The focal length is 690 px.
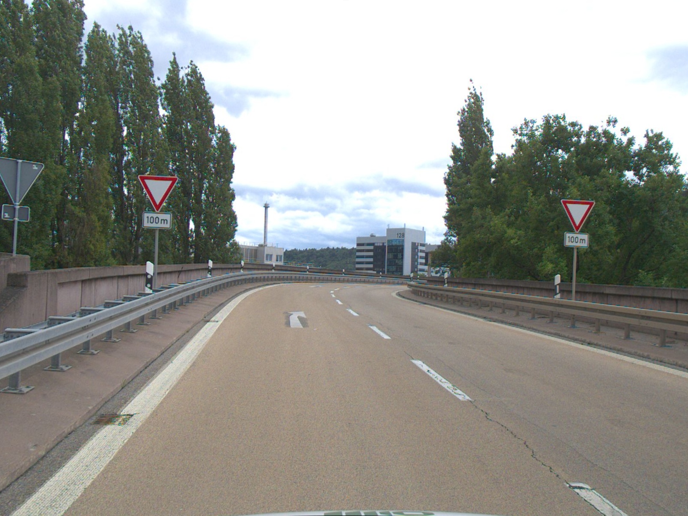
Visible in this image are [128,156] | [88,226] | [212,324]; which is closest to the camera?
[212,324]

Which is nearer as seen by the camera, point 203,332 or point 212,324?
point 203,332

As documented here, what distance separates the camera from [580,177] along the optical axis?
86.5ft

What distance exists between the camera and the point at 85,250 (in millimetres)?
41784

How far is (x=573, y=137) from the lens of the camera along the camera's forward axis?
29.1 metres

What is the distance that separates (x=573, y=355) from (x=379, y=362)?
11.7ft

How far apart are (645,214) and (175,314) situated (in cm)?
2009

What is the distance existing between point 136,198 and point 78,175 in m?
6.20

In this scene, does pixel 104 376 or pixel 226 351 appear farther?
pixel 226 351

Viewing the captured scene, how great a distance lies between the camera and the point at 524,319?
62.6ft

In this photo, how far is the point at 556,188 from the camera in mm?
27567

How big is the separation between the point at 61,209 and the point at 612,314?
115ft

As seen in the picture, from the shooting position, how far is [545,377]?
9.26 metres

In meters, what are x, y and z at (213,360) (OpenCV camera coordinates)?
(-1.91, 1.42, 10.11)

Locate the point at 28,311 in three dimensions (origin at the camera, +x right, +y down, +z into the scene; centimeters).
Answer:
(-427, 68, 938)

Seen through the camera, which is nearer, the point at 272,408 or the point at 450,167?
the point at 272,408

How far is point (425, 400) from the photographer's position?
761 cm

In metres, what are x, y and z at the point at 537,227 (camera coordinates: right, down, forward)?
(7.51, -1.12, 26.94)

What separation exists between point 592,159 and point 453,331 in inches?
698

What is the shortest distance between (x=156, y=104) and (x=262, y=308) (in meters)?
34.4

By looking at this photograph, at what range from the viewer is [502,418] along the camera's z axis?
22.2 feet

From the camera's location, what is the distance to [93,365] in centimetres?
881

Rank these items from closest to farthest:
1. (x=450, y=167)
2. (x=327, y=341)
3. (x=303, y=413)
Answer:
1. (x=303, y=413)
2. (x=327, y=341)
3. (x=450, y=167)
